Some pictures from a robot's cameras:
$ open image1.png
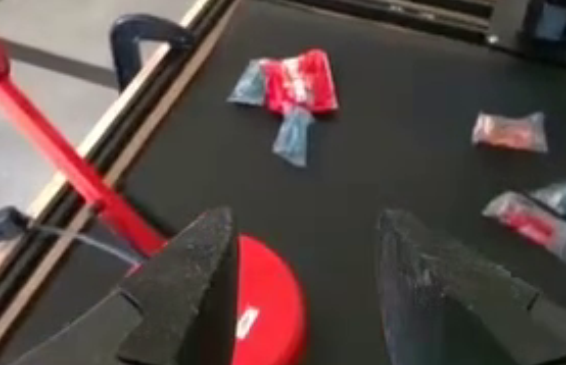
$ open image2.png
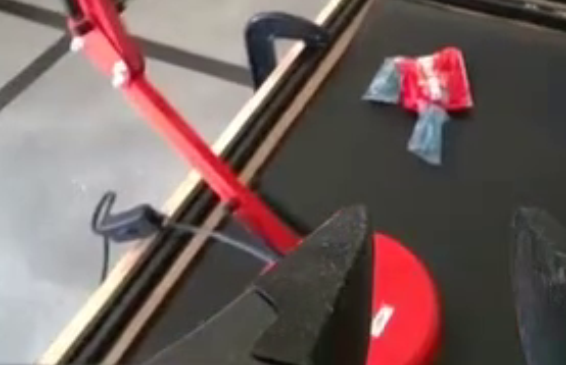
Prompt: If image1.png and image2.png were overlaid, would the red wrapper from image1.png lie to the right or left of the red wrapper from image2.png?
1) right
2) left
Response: 2

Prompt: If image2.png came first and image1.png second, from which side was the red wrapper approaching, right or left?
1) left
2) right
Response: 2

